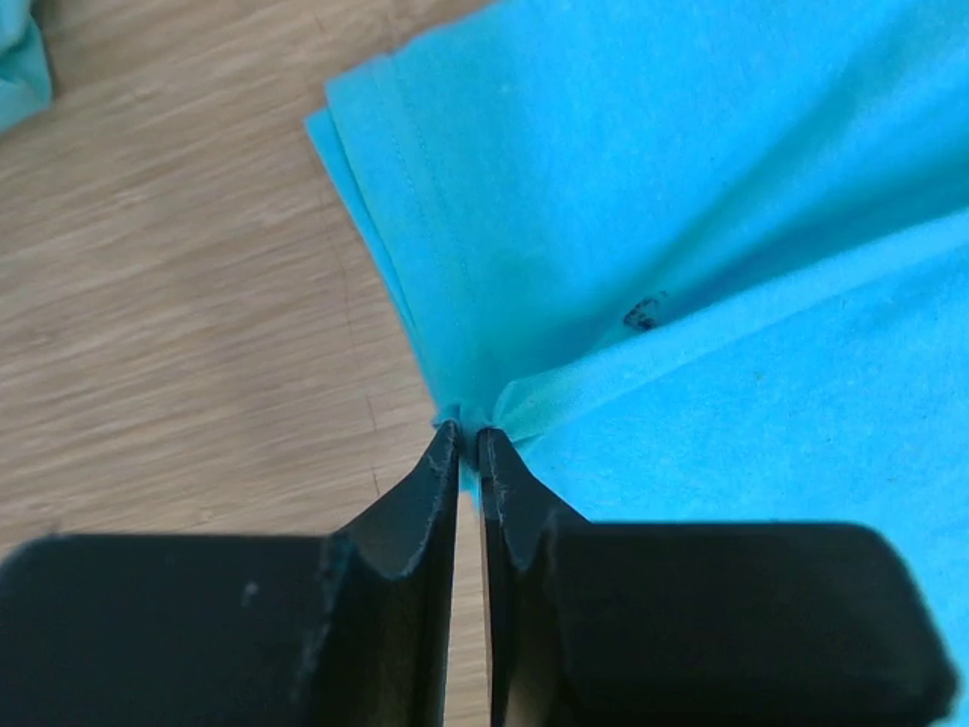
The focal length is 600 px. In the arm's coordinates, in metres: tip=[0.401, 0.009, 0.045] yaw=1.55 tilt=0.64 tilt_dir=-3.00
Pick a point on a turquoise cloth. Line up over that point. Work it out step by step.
Turquoise cloth: at (24, 79)
Where the gripper would land: (484, 406)
Error right in the picture ≈ -0.114 m
Error up in the picture ≈ 0.088 m
Picture right, in the arm's axes = (cos(yaw), sin(yaw)) = (cos(1.55), sin(1.55)) = (0.021, 1.000)
Picture up, in the arm's axes = (-sin(yaw), cos(yaw)) = (-1.000, 0.021)
Move = error right × picture right + error up × picture up = -0.114 × (0.021, 1.000) + 0.088 × (-1.000, 0.021) = (-0.090, -0.112) m
Target = tip + move = (0.401, 0.009) + (-0.090, -0.112) = (0.311, -0.103) m
Distance to move = √((-0.090)² + (-0.112)²) = 0.144 m
Lined up before the move (within 0.02 m)? 0.144 ≥ 0.02, so no
